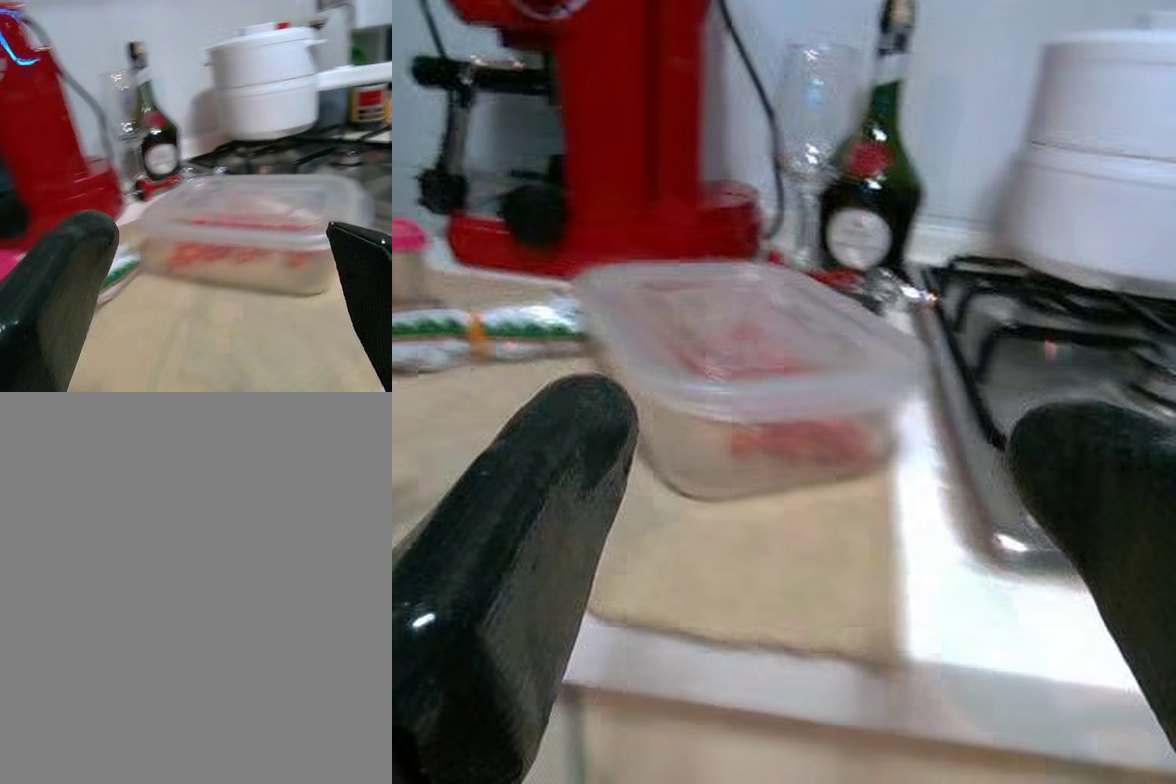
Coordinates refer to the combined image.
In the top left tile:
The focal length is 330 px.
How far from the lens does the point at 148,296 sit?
0.28 m

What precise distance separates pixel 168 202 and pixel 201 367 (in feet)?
0.54

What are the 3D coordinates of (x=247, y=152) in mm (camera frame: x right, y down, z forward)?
(91, -78, 600)

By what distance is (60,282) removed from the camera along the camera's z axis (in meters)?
0.06

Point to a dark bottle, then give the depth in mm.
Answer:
[148,122], 553 mm

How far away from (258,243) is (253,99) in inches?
14.68

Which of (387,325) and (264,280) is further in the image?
(264,280)

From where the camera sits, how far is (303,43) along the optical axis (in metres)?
0.53

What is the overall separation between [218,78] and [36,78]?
0.989ft

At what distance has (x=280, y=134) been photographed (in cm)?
56.5

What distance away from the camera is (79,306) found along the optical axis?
7.5 cm

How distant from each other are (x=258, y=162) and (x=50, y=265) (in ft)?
1.65

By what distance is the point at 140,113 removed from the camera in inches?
21.61

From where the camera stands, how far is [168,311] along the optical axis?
0.26 metres

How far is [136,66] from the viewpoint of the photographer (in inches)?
21.09

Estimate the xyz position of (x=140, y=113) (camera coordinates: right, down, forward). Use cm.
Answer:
(-9.1, -13.7, 54.9)

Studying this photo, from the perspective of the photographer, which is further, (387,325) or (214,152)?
(214,152)

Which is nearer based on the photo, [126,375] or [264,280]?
[126,375]
